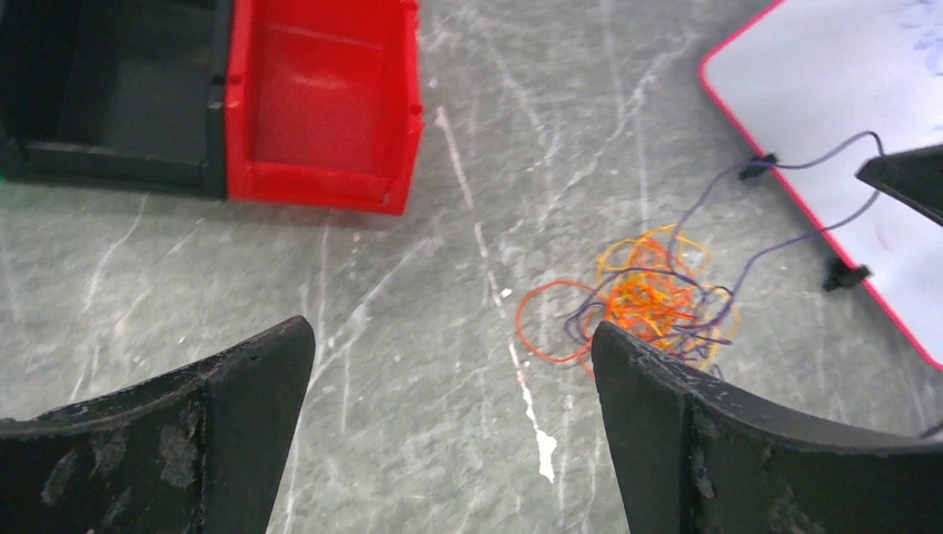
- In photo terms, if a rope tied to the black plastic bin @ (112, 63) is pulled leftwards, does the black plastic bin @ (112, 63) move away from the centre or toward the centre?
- away from the centre
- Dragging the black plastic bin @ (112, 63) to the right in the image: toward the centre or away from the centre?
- toward the centre
